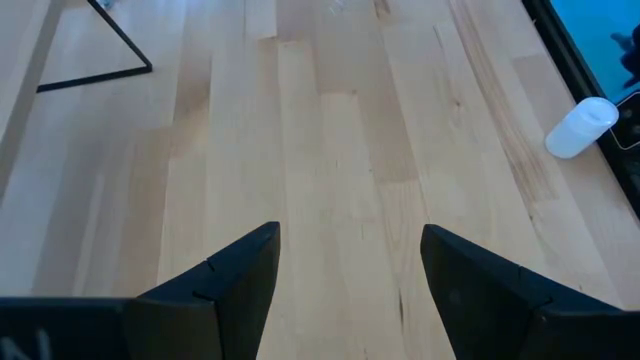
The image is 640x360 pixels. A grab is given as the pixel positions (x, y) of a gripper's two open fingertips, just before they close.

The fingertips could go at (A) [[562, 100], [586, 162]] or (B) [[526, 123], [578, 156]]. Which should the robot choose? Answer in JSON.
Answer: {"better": "A", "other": "slips"}

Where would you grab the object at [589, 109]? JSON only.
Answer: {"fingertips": [[553, 112], [604, 148]]}

